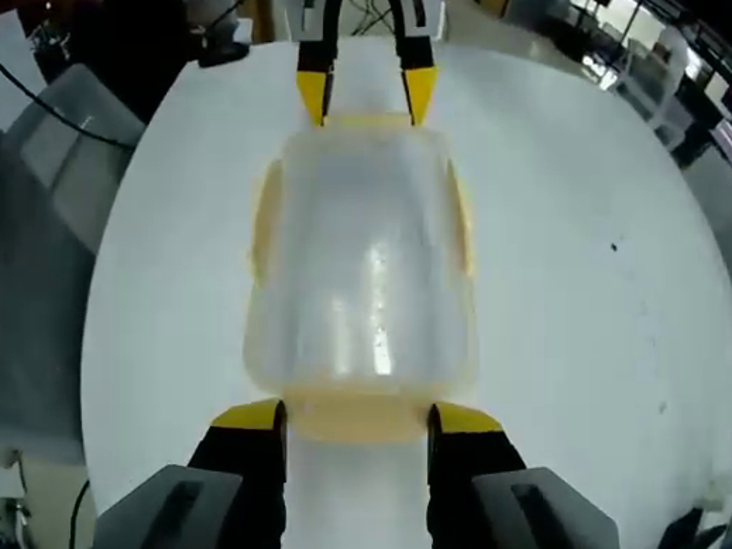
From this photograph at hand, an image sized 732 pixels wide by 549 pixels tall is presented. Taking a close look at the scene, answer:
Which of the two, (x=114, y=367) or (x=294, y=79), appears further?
(x=294, y=79)

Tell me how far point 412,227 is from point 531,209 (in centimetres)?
16.0

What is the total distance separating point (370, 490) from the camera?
166 mm

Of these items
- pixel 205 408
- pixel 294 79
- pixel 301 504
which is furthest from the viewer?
pixel 294 79

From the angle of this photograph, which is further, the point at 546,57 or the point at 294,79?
the point at 546,57

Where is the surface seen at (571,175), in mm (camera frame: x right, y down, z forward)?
(273, -129, 311)

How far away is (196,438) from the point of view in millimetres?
170

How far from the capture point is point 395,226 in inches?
8.15

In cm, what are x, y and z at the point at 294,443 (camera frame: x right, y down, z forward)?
(-4.8, 11.6, 17.7)

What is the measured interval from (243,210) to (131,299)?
0.444ft

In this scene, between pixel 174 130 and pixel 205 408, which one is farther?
pixel 174 130

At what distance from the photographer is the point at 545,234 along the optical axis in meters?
0.263

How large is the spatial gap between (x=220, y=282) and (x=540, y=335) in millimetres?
270

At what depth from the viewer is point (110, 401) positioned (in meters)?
0.168

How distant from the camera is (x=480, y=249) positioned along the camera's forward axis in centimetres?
25.0

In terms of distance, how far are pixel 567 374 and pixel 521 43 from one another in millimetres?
3967

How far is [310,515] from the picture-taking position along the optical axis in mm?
155

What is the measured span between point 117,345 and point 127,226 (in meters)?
0.129

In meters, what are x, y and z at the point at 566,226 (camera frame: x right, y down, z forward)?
(0.220, -0.052, 0.272)

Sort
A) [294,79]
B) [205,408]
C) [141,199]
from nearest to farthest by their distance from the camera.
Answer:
[205,408] < [141,199] < [294,79]

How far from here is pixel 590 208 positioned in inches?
11.41

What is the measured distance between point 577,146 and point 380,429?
1.564ft

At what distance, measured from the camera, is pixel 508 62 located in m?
0.455
